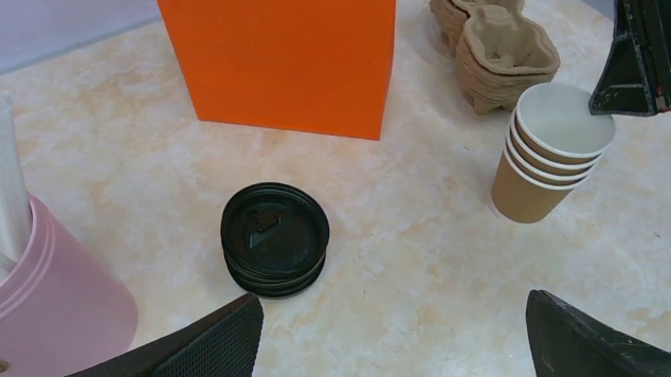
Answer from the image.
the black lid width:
8.9 centimetres
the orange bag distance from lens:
43.4 centimetres
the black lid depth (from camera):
41.0 centimetres
